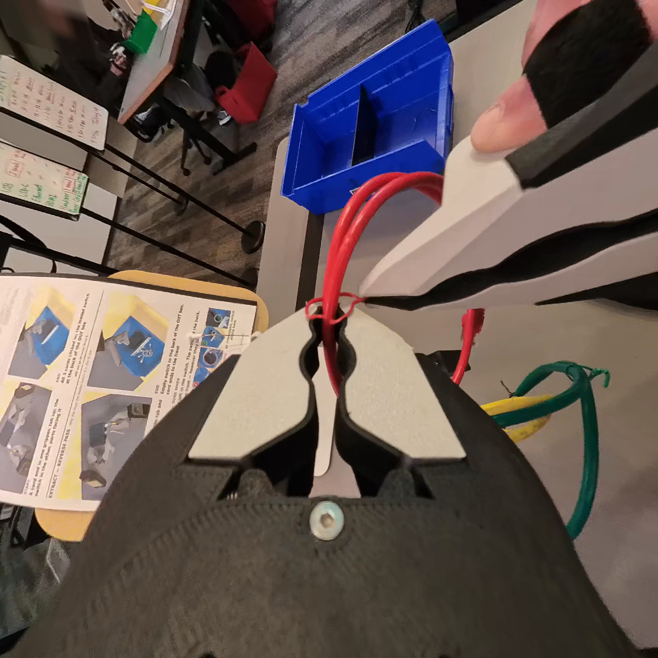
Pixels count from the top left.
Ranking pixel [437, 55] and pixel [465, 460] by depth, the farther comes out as pixel [437, 55].
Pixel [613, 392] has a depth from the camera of 11.8 inches.
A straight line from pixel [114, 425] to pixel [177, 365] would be 4.0 inches long.
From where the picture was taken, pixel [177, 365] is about 14.8 inches away.
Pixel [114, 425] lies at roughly 13.9 inches from the camera.
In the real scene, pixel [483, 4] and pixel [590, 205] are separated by 80.0 inches, point to point.
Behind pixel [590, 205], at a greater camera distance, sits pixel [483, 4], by 48.1 inches.
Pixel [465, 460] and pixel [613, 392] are 14.5 inches apart.
